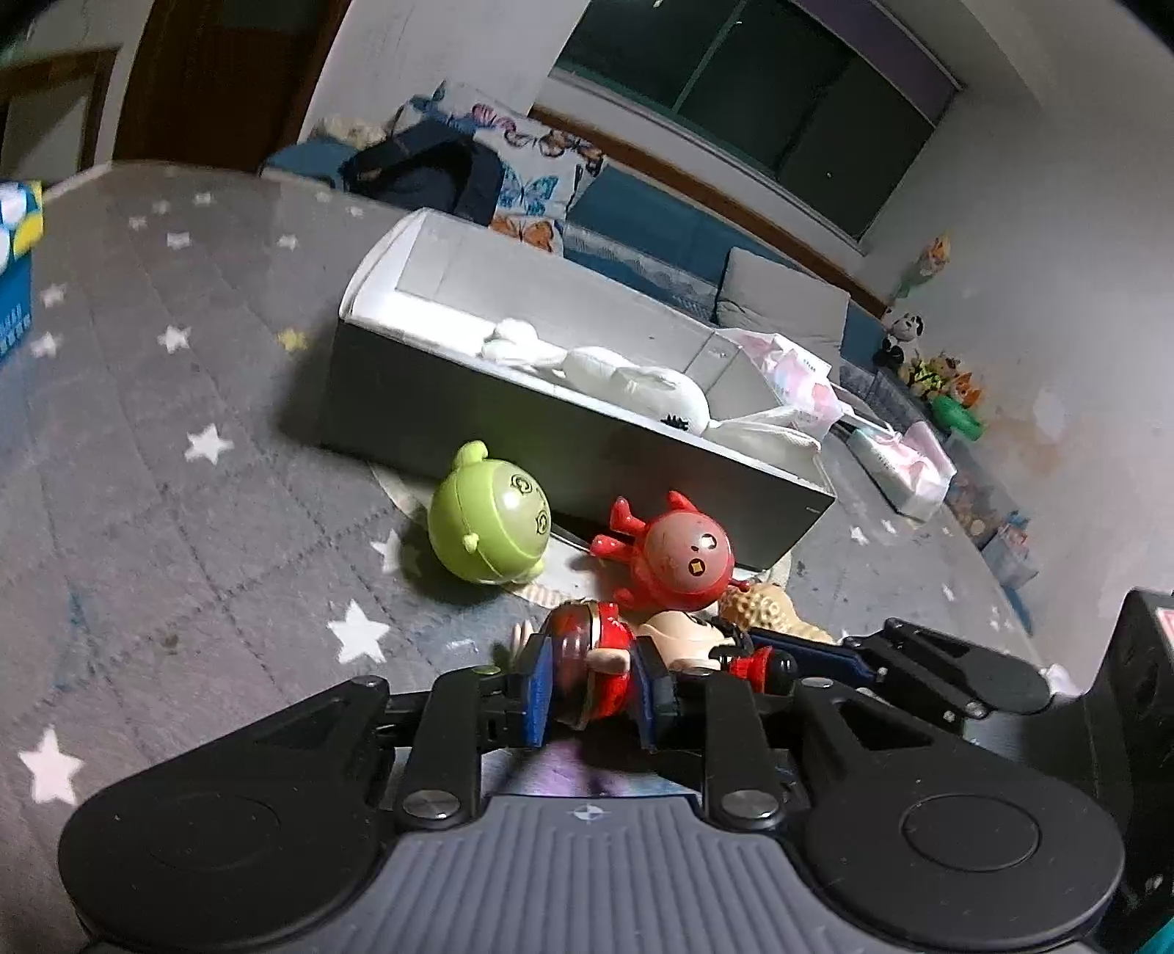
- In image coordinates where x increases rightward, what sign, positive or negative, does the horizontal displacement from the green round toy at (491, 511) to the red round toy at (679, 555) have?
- positive
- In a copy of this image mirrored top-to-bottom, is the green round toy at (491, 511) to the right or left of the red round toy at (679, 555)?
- left
